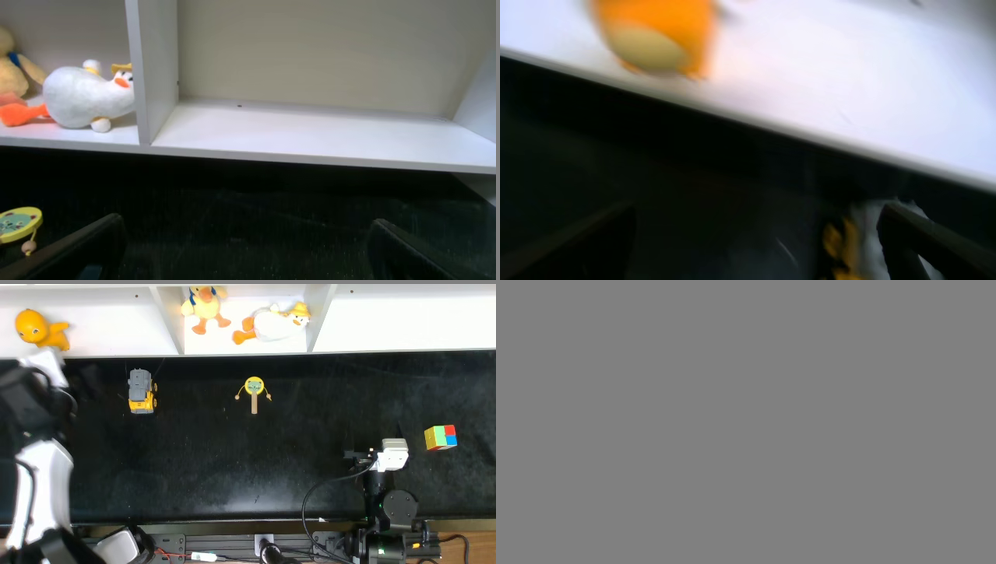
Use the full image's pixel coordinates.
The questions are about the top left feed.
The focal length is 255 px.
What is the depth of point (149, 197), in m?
0.351
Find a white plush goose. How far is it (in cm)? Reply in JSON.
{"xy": [81, 97], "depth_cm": 30.3}
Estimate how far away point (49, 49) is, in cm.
42.4
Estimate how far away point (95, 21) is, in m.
0.405
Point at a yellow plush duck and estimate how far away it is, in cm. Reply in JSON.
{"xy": [13, 66], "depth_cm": 37.4}
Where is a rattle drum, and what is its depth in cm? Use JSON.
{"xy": [18, 226], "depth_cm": 27.7}
